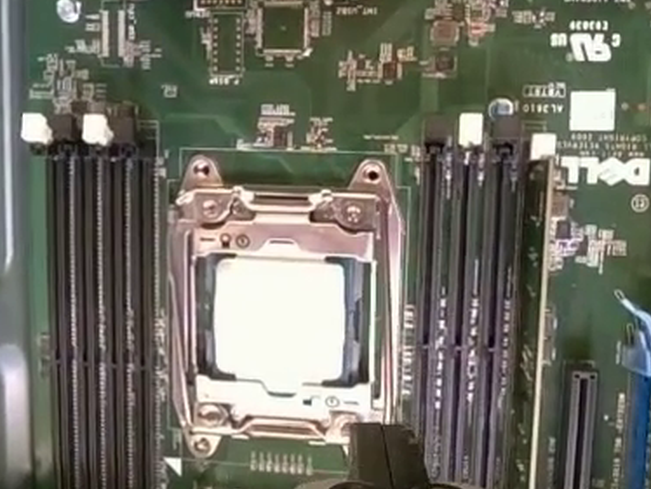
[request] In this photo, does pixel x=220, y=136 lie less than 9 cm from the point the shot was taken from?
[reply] No
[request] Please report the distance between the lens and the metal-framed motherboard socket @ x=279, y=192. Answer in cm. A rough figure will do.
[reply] Approx. 22 cm
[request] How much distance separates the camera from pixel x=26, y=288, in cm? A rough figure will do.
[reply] Approx. 24 cm
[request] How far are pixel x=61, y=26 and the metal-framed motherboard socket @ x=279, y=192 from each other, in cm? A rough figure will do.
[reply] Approx. 9 cm
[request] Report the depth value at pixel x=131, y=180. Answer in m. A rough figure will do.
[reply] Approx. 0.22 m
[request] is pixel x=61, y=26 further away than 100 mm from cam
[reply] Yes
